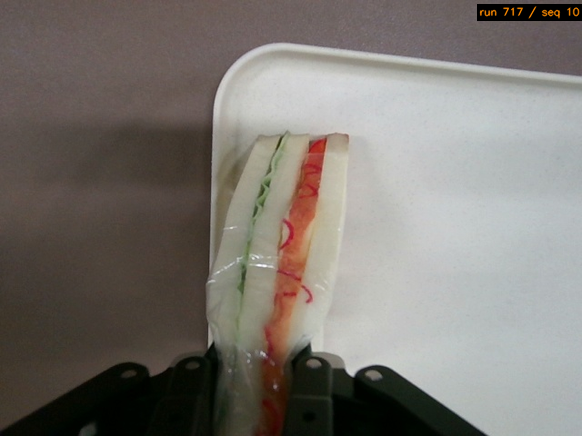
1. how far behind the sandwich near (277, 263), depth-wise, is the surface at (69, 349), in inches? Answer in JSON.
{"answer_in": 3.7}
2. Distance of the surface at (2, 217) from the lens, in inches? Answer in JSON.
{"answer_in": 7.8}
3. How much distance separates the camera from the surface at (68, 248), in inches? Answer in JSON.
{"answer_in": 8.1}
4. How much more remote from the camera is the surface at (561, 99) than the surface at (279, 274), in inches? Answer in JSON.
{"answer_in": 2.2}
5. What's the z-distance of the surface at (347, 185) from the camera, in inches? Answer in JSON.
{"answer_in": 7.8}
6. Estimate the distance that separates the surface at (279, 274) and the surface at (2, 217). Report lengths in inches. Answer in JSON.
{"answer_in": 6.9}
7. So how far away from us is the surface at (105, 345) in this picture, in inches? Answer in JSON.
{"answer_in": 8.9}
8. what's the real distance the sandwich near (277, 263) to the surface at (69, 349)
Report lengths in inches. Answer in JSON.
{"answer_in": 7.1}
